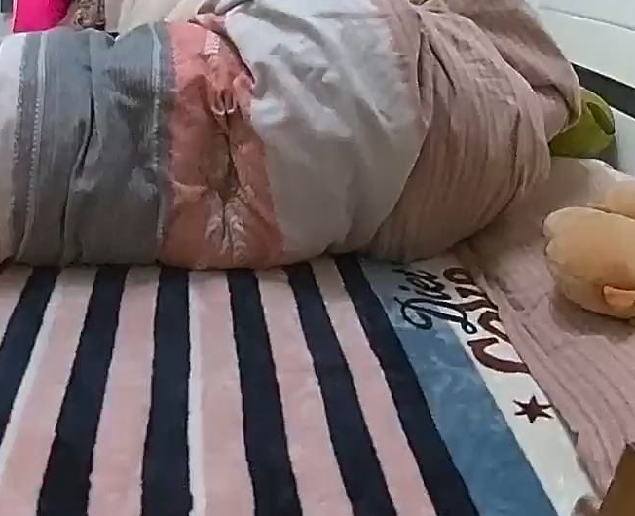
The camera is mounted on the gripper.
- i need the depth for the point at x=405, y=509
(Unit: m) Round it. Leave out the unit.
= 0.38
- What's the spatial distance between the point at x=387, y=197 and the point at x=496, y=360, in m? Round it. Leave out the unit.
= 0.20
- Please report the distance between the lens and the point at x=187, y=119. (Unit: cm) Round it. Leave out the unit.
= 57
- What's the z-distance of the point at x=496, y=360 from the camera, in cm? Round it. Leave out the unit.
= 57
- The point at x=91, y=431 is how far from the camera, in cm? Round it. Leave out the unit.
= 39
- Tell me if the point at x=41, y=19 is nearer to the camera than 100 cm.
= nope
